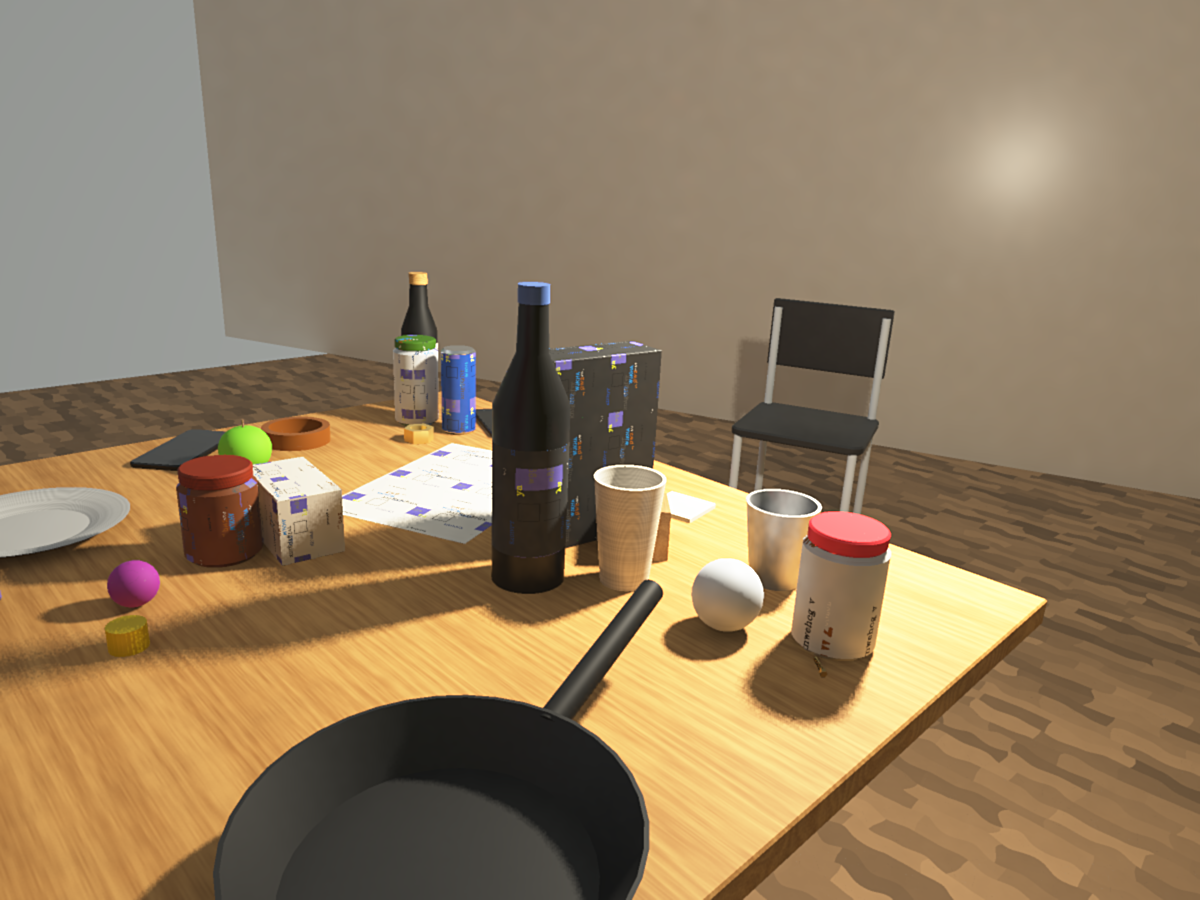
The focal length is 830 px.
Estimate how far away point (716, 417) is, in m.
4.60
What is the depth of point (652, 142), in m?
4.35
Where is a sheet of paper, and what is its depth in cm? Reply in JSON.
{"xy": [431, 495], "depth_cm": 106.8}
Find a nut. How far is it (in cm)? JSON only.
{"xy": [418, 434], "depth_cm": 125.6}
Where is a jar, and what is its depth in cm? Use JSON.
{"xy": [219, 510], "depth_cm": 83.1}
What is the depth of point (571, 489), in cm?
91.6
